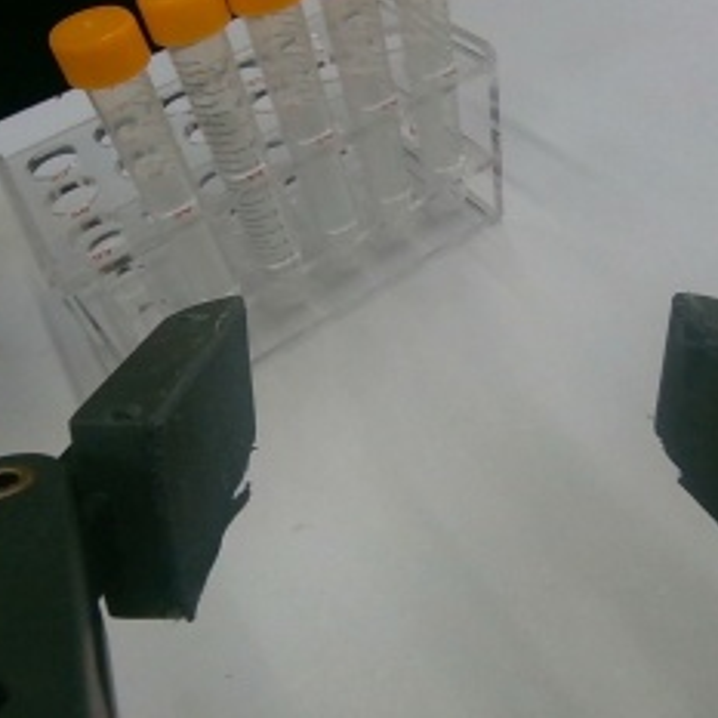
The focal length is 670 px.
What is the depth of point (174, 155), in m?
0.187
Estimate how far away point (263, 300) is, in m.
0.235
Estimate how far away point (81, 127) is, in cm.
22.9
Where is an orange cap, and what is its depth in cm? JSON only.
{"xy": [100, 44], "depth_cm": 15.5}
